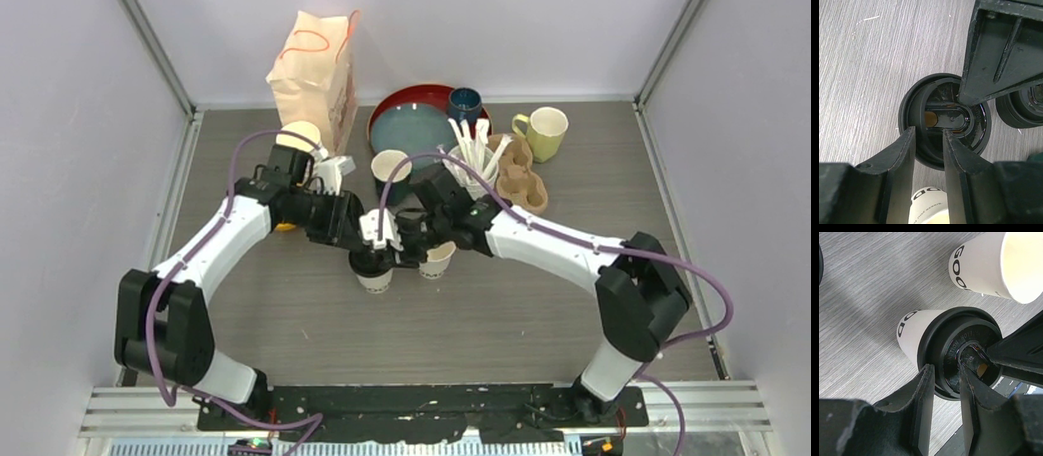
In this picture, the cream-white paper cup at (908,330) is left of the gripper or right?
1) left
2) right
-> 1)
Measure the sideways offset of the black sip lid at (959,349) from the jaws.
-> right by 1.1 cm
How far is the cream-white paper cup at (908,330) in front of your fingers, counting only the gripper's forward direction?
1) 1.9 cm
2) 5.2 cm
3) 3.1 cm
-> 2)
how far ahead along the gripper direction is the black sip lid at (959,349)
-> 1.4 cm
